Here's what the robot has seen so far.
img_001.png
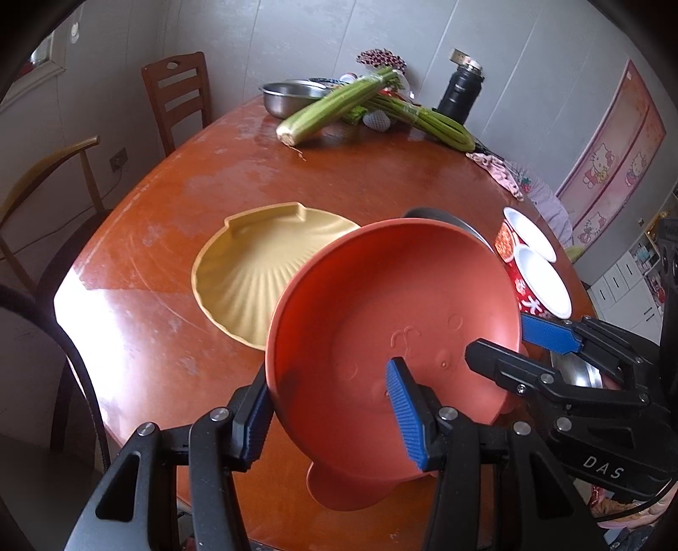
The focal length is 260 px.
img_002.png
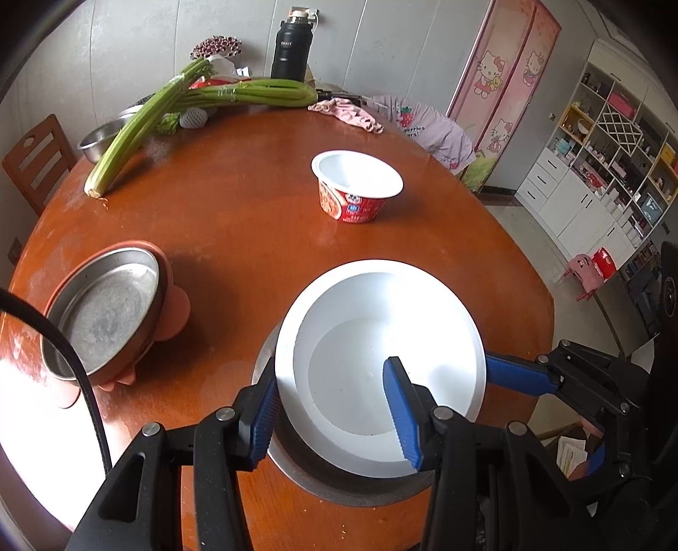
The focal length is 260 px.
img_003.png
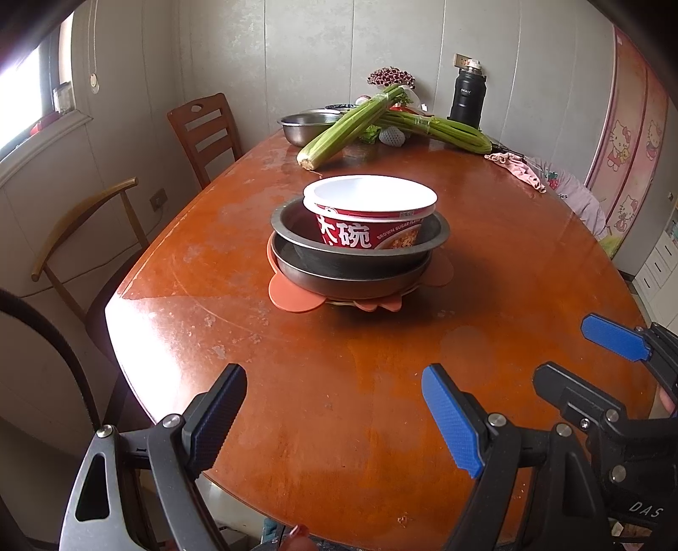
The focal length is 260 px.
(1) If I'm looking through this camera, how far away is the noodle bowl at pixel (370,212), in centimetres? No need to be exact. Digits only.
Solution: 16
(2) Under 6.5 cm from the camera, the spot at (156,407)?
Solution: No.
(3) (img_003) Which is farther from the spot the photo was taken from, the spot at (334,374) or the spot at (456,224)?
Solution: spot at (456,224)
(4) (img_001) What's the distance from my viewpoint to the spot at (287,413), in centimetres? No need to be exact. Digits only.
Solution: 10
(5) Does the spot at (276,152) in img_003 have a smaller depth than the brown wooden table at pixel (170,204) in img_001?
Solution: No.
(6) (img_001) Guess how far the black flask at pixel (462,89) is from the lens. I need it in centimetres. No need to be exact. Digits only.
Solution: 52
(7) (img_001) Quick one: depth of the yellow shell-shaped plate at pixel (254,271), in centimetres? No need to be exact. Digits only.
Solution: 21
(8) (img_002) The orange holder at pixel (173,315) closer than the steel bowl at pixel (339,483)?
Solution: No.
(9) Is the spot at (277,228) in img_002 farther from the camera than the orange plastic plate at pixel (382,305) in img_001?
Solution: Yes.
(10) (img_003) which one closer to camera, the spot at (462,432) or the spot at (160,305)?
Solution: spot at (462,432)
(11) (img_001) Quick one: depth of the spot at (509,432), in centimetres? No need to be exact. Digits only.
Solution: 7
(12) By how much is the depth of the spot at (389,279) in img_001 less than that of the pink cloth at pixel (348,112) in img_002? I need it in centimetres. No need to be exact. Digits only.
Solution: 37
